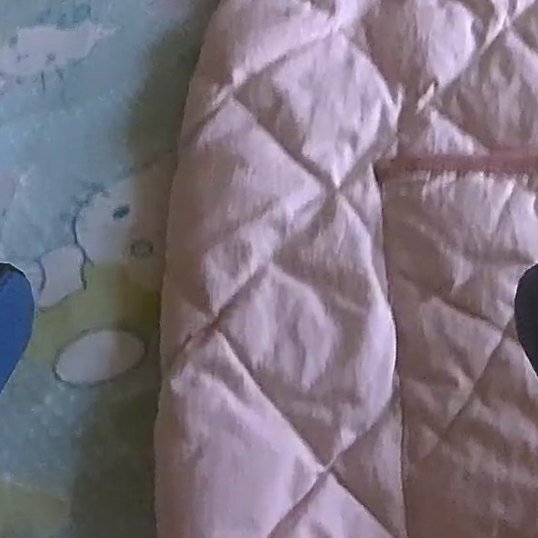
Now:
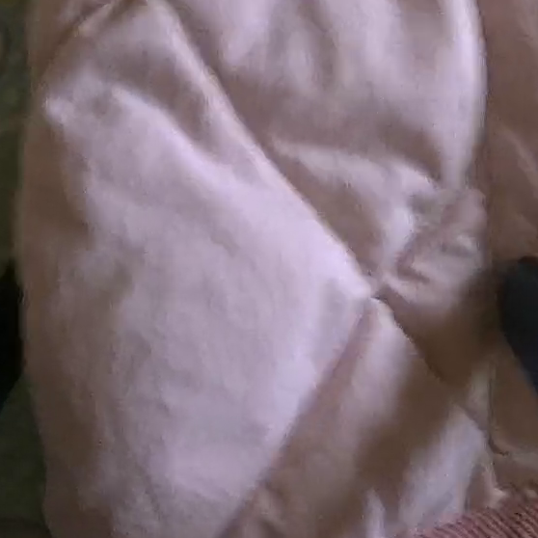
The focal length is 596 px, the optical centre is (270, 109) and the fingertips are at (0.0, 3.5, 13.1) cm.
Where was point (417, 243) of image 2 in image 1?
[355, 444]
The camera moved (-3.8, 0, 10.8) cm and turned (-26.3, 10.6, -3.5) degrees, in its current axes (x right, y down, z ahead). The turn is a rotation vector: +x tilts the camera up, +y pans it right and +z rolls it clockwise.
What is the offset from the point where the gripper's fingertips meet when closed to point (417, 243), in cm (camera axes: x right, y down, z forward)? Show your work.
Same point in image 1: (355, 444)
Lens distortion: noticeable, but triangulation still works here
With the camera's turn undone = (355, 444) rotated by (26.3, -10.6, 3.5) degrees = (229, 140)
Disparity in x = 229 - 417 = -188 px
Pixels from centre = 229 - 270 = -41 px
Depth = (focal length * move right - pixels from centre * move ahead) / disparity = (596 * (-3.8) - (-41) * 10.8) / (-188) = (-2264.8 - (-442.8)) / (-188) = -1822 / (-188) = 9.7 cm
Right of the camera: about 2.5 cm
Down from the camera: about 2.3 cm
Offset = (right, down, depth) - fingertips = (2.5, 2.3, 9.7) - (0.0, 3.5, 13.1) = (2.5, -1.2, -3.4) cm
If I closed now, would that point be between the fingertips? no
